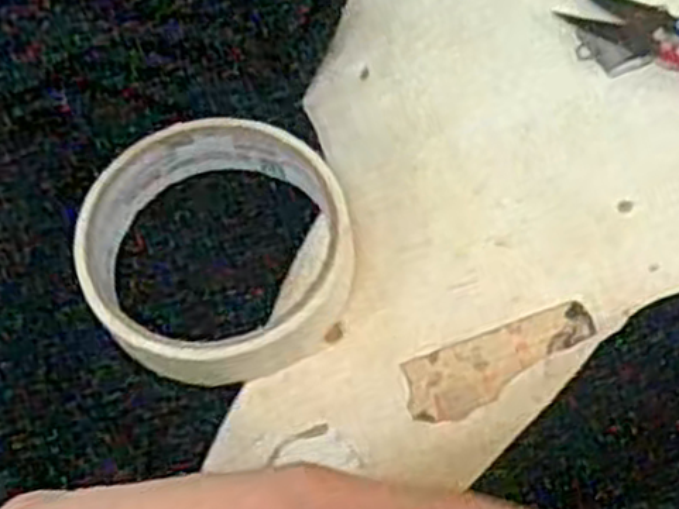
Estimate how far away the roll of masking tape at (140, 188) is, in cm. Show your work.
Endpoints: (72, 252), (354, 252)
Real size ≈ 9.4 cm
Size in pixels = 354 - 72 = 282 px
Focal length ≈ 1080 px
Depth = focal length · real size / size in pixels = 1080 · 9.4 / 282 = 36.0 cm
